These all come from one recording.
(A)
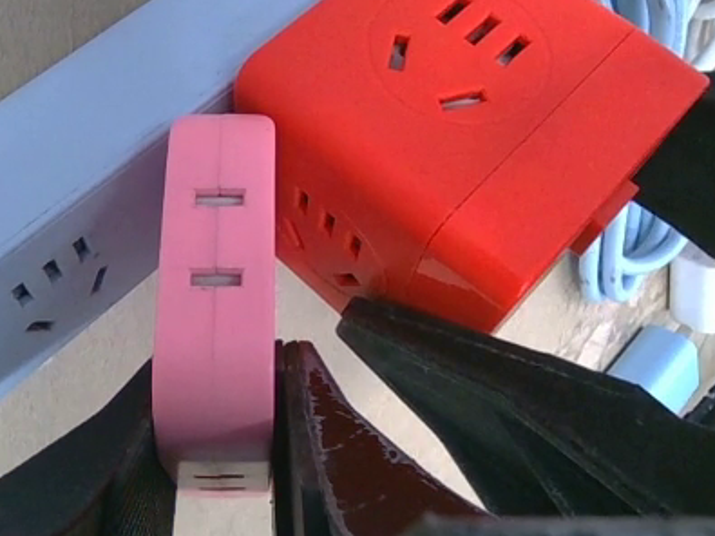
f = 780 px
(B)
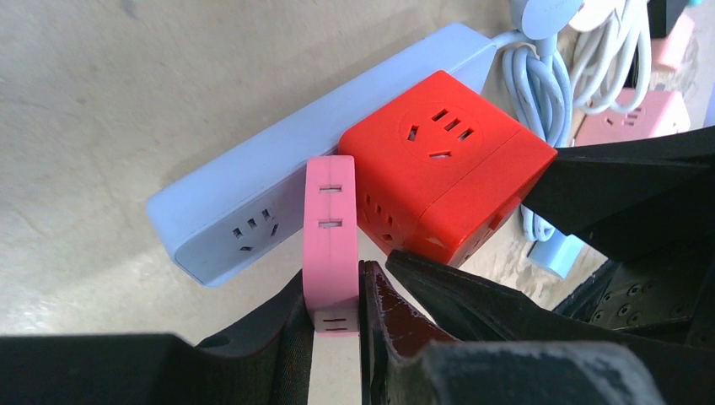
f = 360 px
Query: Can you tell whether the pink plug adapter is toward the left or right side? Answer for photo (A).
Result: Left
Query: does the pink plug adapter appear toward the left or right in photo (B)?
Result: Right
